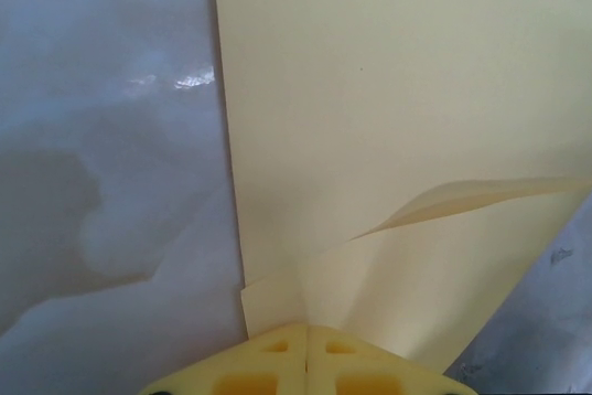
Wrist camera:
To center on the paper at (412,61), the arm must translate right.
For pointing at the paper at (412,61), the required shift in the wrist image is up.
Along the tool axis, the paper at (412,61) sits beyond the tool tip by 2.6 centimetres.
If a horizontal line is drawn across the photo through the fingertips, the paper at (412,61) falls above it.
